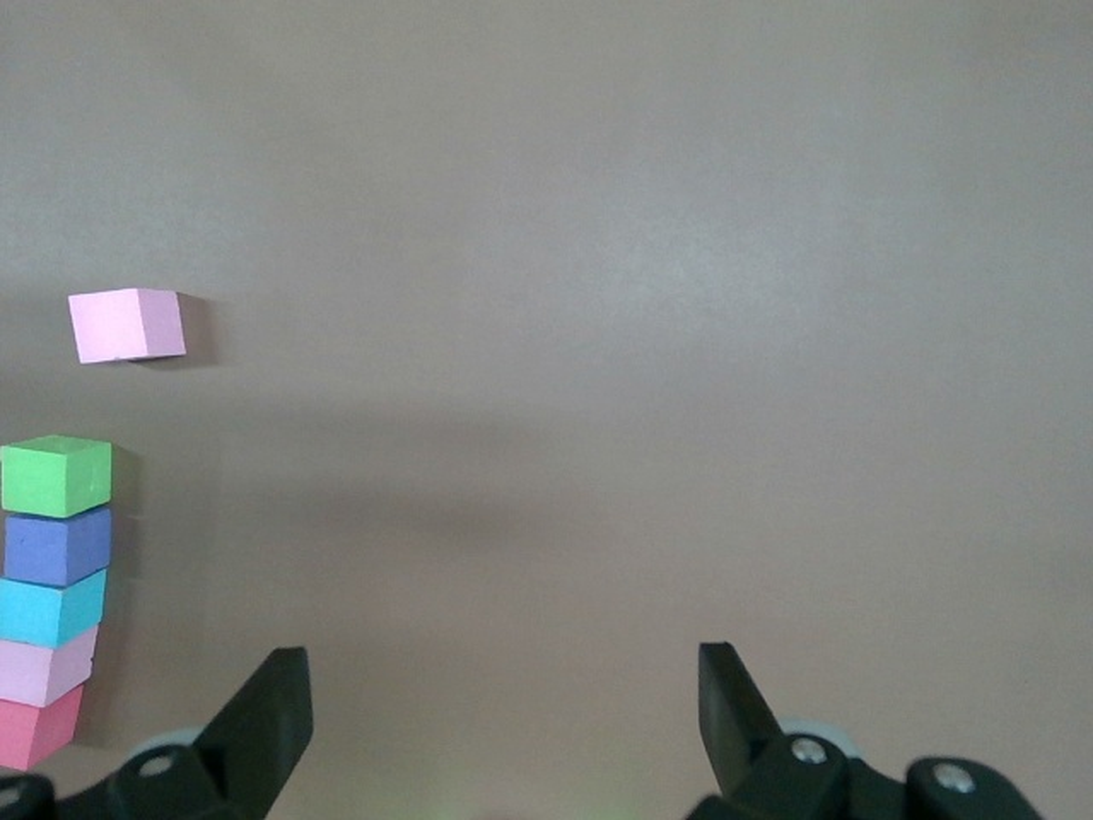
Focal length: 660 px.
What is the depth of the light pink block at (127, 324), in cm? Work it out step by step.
Actual span ≈ 6.0 cm
Opposite edges: (124, 289), (130, 359)
Span in the image = √((130 − 124)² + (359 − 289)²) = 70 px
Depth = focal length × actual span ÷ span in the image = 660 × 6.0 ÷ 70 = 56.6 cm
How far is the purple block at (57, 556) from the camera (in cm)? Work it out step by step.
Actual span ≈ 6.0 cm
Opposite edges: (57, 520), (57, 585)
Span in the image = 585 − 520 = 65 px
Depth = focal length × actual span ÷ span in the image = 660 × 6.0 ÷ 65 = 60.9 cm
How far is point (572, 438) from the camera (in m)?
0.63
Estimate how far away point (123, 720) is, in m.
0.68
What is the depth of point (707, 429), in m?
0.62
